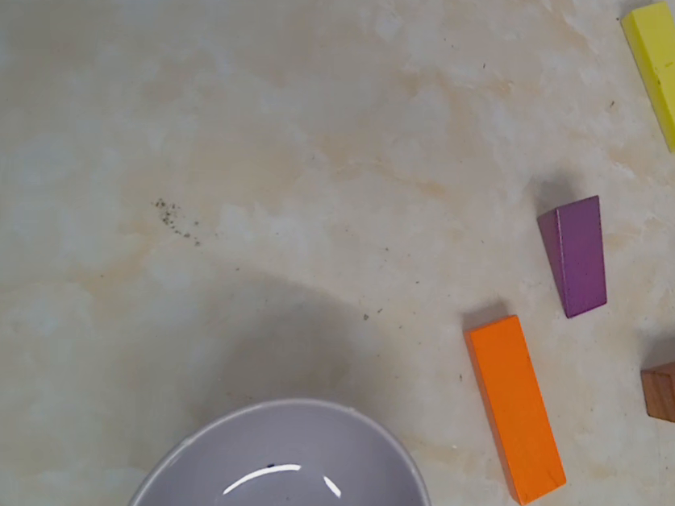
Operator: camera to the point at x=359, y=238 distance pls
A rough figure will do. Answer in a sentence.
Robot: From the viewpoint of this photo, the point at x=359, y=238 is 293 mm away.
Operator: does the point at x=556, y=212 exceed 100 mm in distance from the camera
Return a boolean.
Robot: True
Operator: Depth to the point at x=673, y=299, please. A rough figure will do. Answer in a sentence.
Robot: Relative to the camera, the point at x=673, y=299 sits at a depth of 299 mm.
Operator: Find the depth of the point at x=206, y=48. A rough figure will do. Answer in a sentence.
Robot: The point at x=206, y=48 lies at roughly 299 mm from the camera.
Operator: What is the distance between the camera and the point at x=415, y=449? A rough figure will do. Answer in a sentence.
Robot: The picture puts the point at x=415, y=449 at a depth of 284 mm.
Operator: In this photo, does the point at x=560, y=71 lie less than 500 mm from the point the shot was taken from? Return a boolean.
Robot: True
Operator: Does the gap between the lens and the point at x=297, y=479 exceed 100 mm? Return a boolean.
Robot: True
